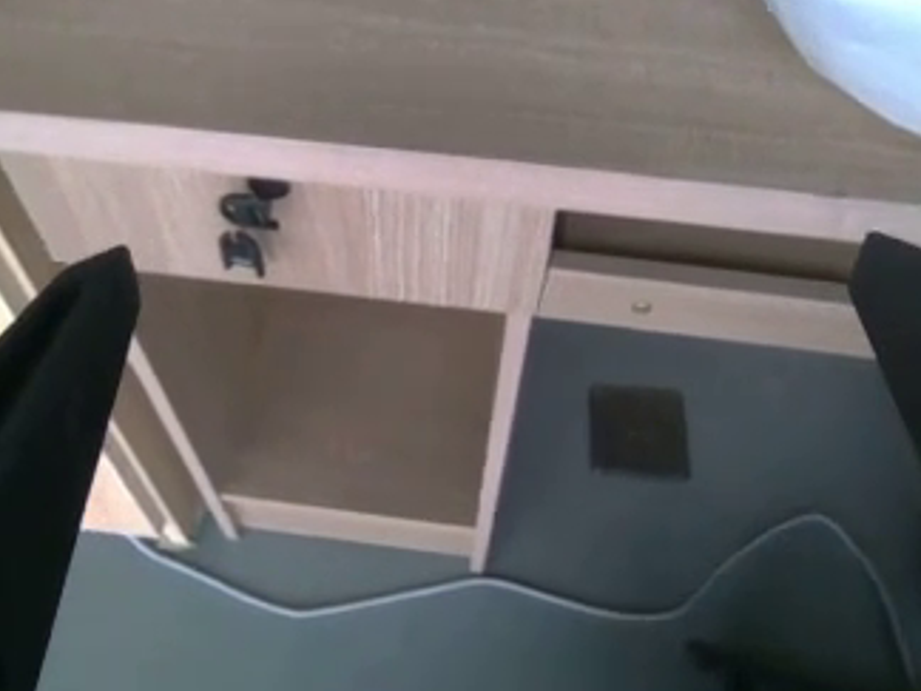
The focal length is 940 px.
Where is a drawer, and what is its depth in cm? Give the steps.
Pixel: (376, 243)
Edge pixels: (27, 206), (544, 263)
Size in pixels = √((544 − 27)² + (263 − 206)²) = 520 px
True size ≈ 27.8 cm
Depth = focal length × true size ÷ size in pixels = 940 × 27.8 ÷ 520 = 50.3 cm
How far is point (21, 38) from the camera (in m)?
0.445
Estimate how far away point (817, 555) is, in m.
1.019
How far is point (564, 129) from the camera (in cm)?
41.8
